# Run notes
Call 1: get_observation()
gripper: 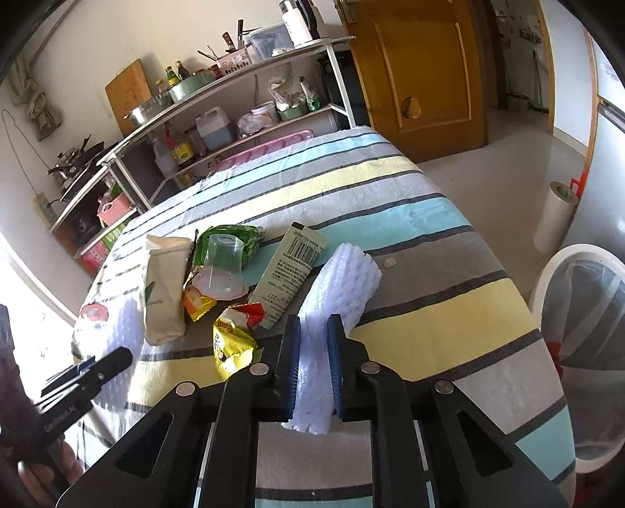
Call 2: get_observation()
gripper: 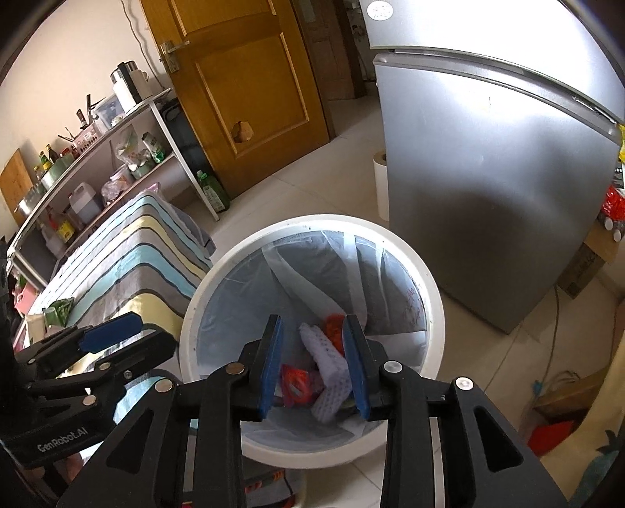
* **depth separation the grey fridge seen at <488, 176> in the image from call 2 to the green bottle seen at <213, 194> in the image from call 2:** 811 millimeters.
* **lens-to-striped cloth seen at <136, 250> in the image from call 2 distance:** 265 millimeters.
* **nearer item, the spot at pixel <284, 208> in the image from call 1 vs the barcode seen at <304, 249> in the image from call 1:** The barcode seen at <304, 249> in the image from call 1.
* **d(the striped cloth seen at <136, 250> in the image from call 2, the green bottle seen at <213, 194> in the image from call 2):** 954 millimeters.
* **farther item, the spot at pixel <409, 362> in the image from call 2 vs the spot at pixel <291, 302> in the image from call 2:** The spot at pixel <291, 302> in the image from call 2.
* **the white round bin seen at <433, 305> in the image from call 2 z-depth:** 166 millimeters.
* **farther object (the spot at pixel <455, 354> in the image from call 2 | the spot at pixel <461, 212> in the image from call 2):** The spot at pixel <455, 354> in the image from call 2.
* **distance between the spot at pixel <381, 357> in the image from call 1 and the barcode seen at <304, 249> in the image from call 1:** 94 millimeters.
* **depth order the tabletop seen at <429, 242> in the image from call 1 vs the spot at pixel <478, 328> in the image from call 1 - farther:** The tabletop seen at <429, 242> in the image from call 1.
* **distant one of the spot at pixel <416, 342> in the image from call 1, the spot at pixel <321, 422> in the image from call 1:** The spot at pixel <416, 342> in the image from call 1.
